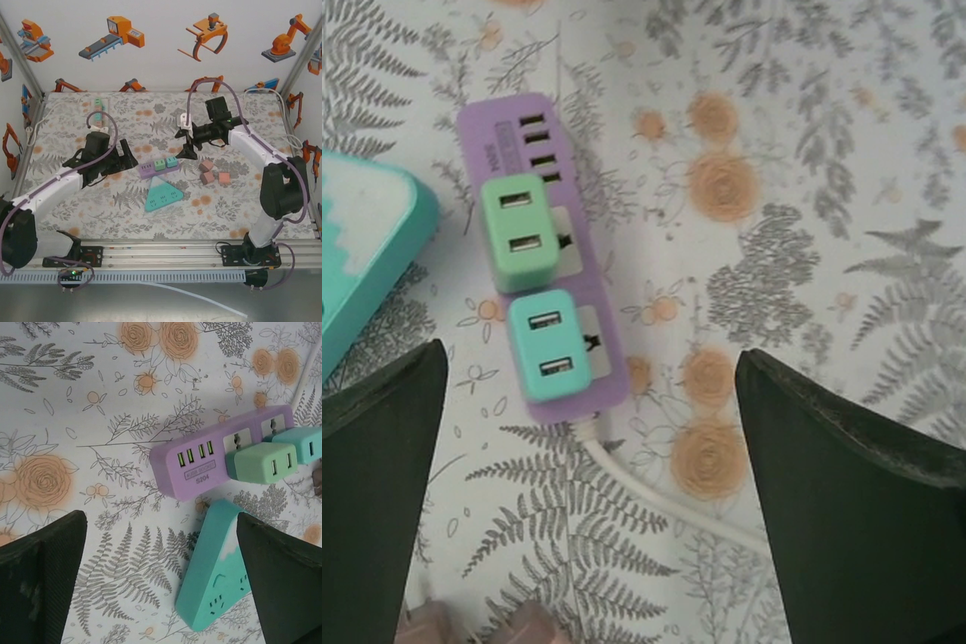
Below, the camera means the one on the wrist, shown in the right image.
Left or right of the claw is the teal plug at column 546, row 350?
Answer:
left
Give the straight-line distance between the green plug at column 518, row 234 and the tool tip. (in cm) Just the number.
Answer:
9.1
Measured only along the gripper's pointing direction, how far away from the fingertips is the teal plug at column 546, row 350, in cm? Just the number.
Answer:
4.2
